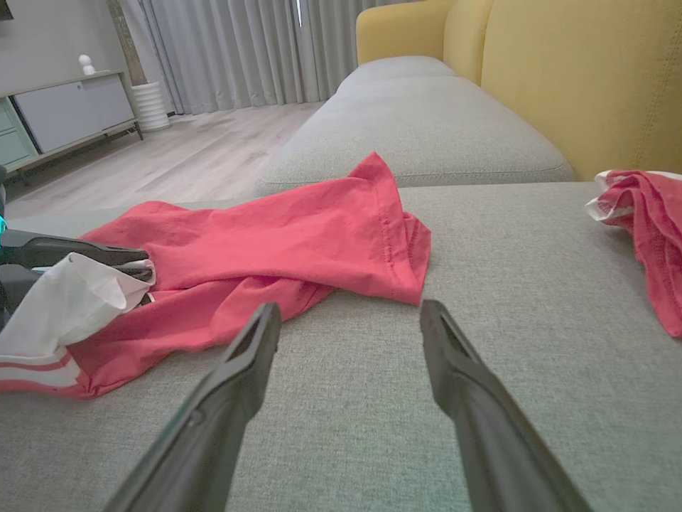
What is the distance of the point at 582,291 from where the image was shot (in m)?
0.218

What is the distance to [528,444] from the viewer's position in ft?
0.203

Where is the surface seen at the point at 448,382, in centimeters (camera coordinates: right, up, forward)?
(2.6, -3.0, 8.1)

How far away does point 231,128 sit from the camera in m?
2.812

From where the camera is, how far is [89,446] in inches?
6.40

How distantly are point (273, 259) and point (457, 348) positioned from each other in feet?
0.526

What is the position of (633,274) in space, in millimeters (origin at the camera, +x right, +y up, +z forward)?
(198, -12, 229)

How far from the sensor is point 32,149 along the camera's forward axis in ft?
6.419

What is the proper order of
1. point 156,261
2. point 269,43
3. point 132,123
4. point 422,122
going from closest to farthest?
point 156,261 < point 422,122 < point 132,123 < point 269,43

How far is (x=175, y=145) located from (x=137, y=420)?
2731 millimetres

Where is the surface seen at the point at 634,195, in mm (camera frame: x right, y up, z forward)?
(187, 39, 219)

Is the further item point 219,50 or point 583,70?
point 219,50

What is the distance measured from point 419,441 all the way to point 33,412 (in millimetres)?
207

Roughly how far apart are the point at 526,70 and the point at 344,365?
37.61 inches

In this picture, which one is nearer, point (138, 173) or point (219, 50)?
point (138, 173)

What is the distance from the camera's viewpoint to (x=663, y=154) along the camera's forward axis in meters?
0.463

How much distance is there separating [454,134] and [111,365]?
2.044ft

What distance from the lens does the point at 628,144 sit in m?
0.489

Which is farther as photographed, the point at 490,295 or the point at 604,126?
the point at 604,126

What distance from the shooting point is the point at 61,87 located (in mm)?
2132

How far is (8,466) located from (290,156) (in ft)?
1.908

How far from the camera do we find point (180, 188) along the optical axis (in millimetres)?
1724

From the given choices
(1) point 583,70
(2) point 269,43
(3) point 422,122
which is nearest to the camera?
(1) point 583,70
